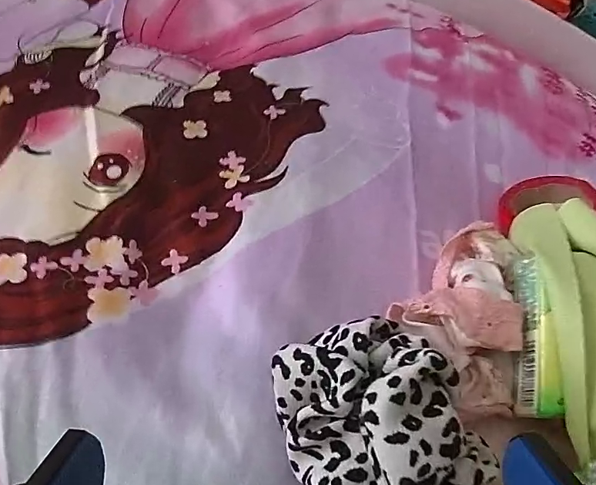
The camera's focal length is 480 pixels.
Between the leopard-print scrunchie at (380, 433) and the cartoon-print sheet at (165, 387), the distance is 8 cm.
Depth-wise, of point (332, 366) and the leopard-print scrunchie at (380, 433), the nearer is the leopard-print scrunchie at (380, 433).
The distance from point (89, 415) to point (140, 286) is 5 cm.
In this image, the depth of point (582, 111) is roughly 32 cm.
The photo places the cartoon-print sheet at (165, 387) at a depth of 15 cm.
